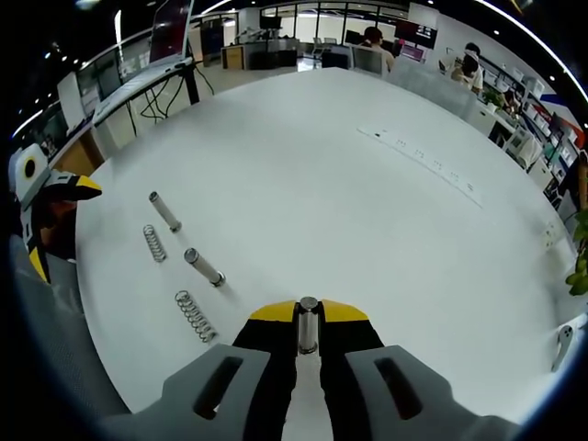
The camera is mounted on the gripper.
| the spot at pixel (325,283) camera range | 173 millimetres |
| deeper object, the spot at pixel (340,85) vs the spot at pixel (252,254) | the spot at pixel (340,85) |
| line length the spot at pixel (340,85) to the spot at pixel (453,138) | 404 millimetres |
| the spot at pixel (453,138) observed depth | 406 millimetres |
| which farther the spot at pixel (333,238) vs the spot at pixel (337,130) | the spot at pixel (337,130) |
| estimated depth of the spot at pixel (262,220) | 214 millimetres |
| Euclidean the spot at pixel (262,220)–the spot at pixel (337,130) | 241 millimetres |
